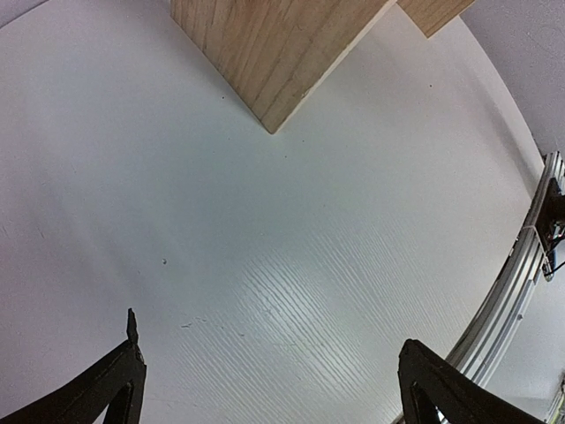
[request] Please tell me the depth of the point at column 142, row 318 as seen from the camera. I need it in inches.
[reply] Roughly 9.5 inches.
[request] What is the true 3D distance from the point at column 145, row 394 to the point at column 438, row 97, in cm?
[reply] Roughly 55.2 centimeters.
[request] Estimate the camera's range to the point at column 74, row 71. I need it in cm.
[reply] Roughly 25.3 centimeters.
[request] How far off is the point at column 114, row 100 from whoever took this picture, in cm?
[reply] Roughly 26.4 centimeters.
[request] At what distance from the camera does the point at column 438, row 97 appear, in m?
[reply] Roughly 0.411 meters.
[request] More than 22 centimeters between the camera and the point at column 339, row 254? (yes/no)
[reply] Yes.
